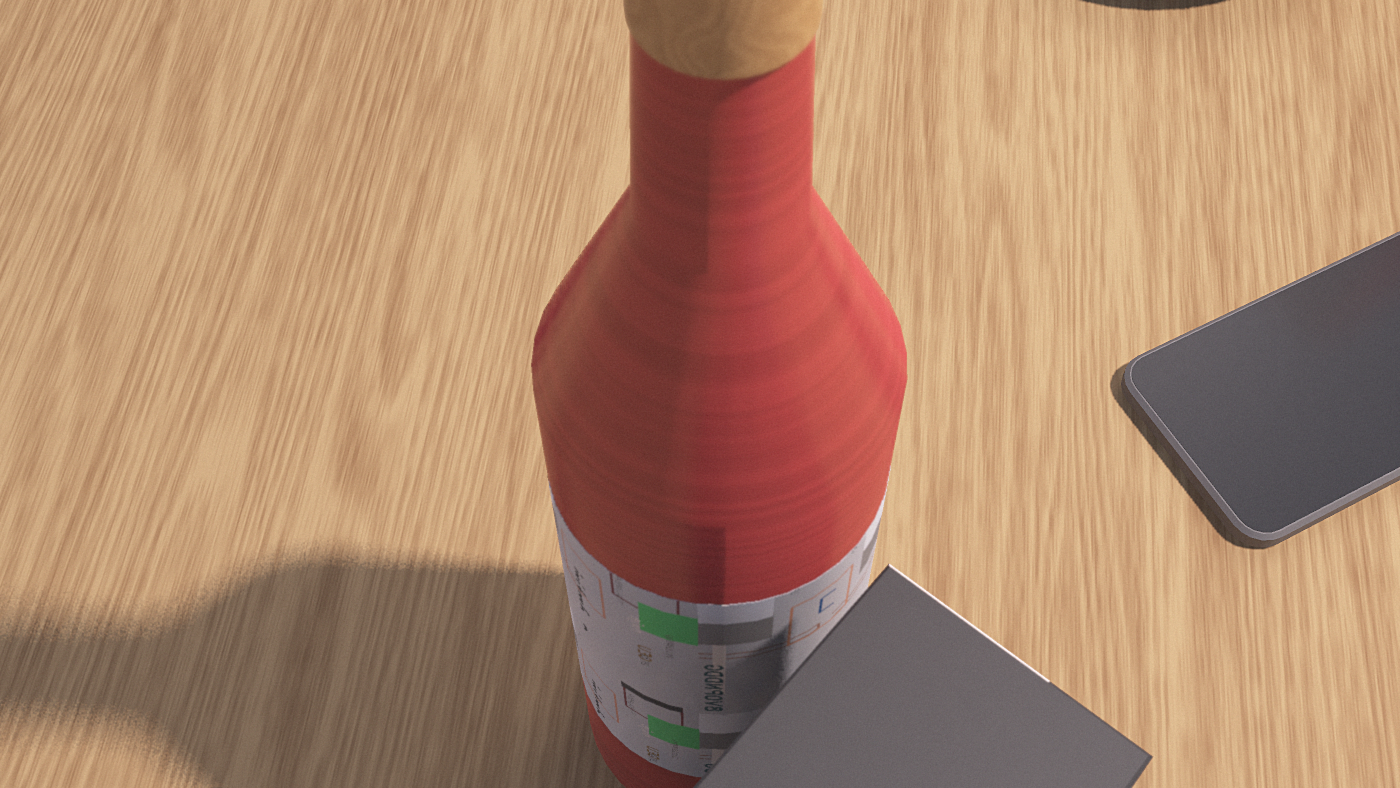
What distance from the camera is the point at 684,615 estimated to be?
348 millimetres

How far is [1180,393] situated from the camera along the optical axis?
0.535 meters

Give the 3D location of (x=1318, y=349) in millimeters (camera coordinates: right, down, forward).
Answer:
(205, -15, 544)

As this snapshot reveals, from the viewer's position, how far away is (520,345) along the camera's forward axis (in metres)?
0.556

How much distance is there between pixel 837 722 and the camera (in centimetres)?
31.4

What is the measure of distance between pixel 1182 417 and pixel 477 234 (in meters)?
0.249

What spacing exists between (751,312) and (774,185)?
0.028 meters

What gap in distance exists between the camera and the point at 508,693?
49.1 cm

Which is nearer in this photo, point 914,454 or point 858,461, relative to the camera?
point 858,461

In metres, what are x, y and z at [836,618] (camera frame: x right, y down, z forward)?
(0.031, 0.051, 0.375)

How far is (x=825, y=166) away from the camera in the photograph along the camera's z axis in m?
0.597

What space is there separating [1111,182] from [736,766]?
0.349 metres

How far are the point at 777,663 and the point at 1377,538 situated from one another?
242 mm

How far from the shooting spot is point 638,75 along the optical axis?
25.2cm

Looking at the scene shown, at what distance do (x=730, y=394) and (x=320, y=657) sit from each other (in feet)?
0.817

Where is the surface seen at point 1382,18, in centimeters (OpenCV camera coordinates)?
(26.4, -14.5, 63.4)

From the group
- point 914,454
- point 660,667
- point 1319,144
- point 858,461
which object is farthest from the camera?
point 1319,144

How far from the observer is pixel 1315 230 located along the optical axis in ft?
1.905

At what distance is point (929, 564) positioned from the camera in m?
0.512

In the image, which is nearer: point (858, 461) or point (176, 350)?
point (858, 461)

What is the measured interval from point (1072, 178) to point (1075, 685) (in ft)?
0.642

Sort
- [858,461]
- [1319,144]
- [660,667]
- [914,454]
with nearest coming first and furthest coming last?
[858,461], [660,667], [914,454], [1319,144]
